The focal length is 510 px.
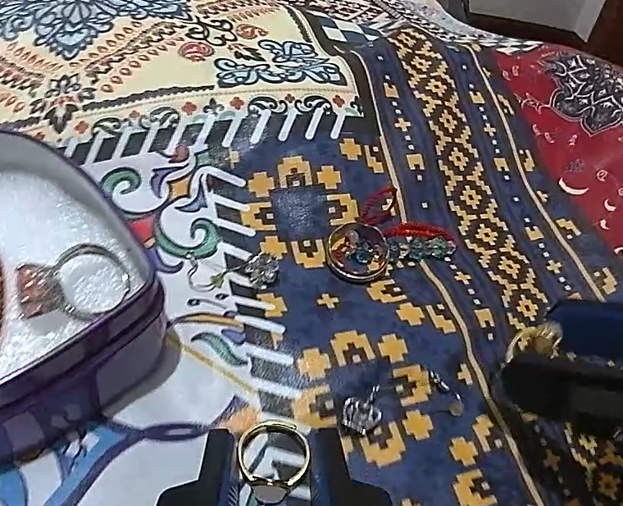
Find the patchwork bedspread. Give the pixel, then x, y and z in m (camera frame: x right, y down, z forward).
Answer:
(439, 185), at (0.052, -0.028, 0.201)

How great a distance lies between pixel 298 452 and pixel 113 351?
5.4 centimetres

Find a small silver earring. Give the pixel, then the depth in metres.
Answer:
[363, 417], 0.133 metres

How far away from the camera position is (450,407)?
0.139m

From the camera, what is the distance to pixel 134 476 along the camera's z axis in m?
0.109

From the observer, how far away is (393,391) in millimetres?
139

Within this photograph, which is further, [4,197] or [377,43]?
[377,43]

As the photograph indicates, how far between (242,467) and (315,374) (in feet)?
0.112

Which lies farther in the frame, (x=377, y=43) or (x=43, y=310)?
(x=377, y=43)

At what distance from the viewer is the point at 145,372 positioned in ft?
0.416

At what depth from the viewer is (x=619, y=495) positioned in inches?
5.13

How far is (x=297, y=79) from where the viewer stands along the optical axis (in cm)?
19.1

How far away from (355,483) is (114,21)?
0.684 ft

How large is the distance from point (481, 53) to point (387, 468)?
215mm

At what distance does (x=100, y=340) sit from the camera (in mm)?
102

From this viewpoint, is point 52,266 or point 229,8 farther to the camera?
point 229,8

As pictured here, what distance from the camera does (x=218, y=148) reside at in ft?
0.580

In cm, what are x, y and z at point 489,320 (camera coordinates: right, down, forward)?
(6.2, 2.2, 16.6)

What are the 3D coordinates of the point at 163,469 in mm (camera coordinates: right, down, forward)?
(-36, 53, 113)
